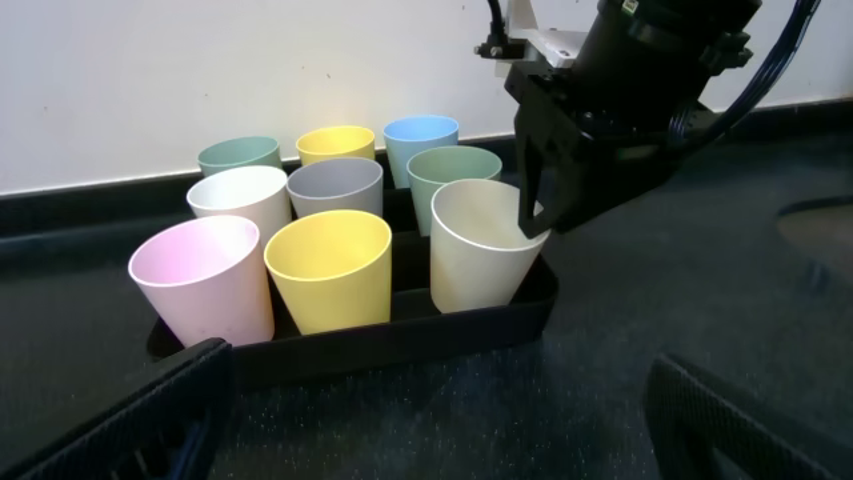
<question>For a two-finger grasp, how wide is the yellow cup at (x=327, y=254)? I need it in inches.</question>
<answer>2.6</answer>
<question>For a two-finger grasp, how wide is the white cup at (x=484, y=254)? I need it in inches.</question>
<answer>2.6</answer>
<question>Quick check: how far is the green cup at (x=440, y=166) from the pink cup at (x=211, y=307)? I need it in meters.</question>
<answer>0.212</answer>
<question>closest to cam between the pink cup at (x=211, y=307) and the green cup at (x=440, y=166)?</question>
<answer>pink cup</answer>
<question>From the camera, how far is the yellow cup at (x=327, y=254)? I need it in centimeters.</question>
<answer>28.7</answer>
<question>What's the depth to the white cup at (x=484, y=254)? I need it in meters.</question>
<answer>0.251</answer>
